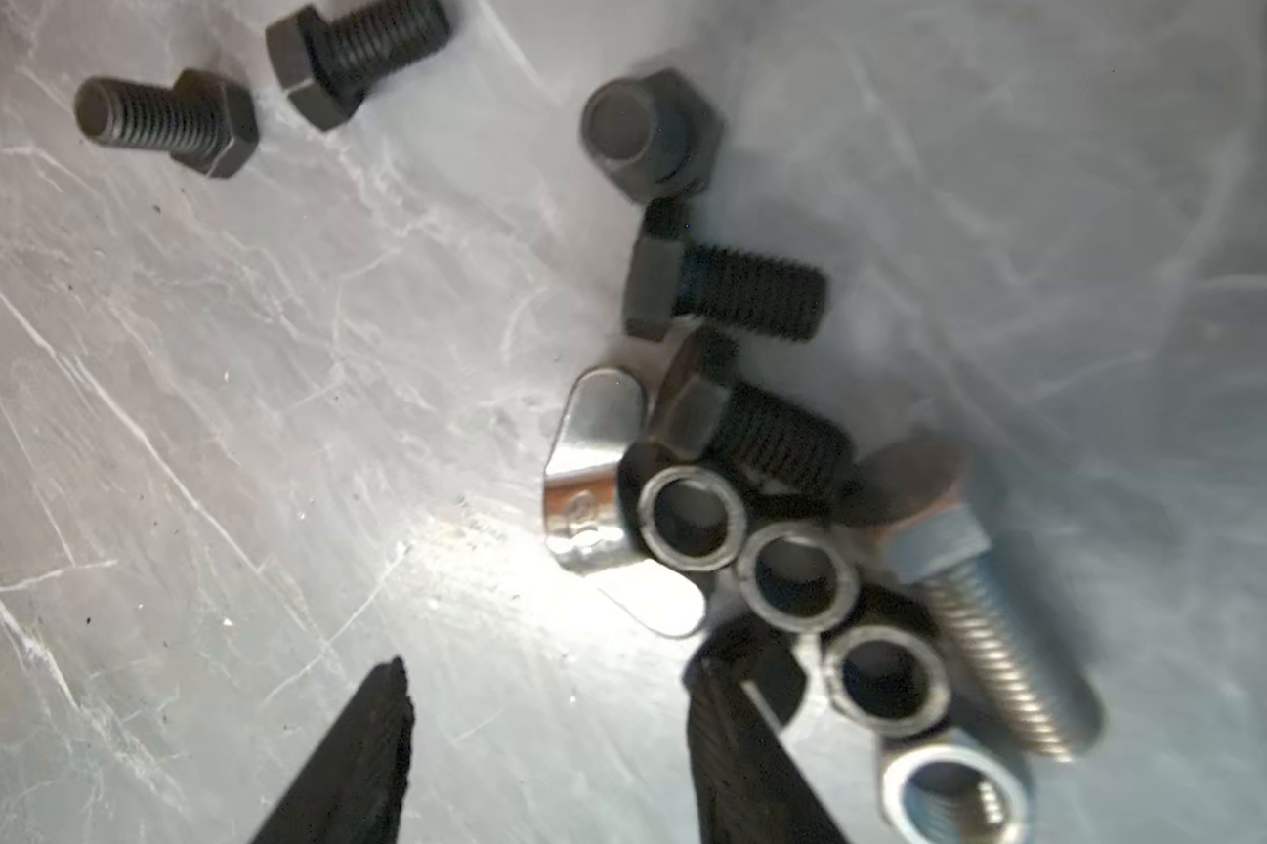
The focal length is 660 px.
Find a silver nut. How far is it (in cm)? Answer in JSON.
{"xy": [956, 802], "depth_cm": 11.7}
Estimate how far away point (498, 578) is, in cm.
15.7
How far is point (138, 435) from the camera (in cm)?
19.5
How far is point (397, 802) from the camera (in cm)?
8.8
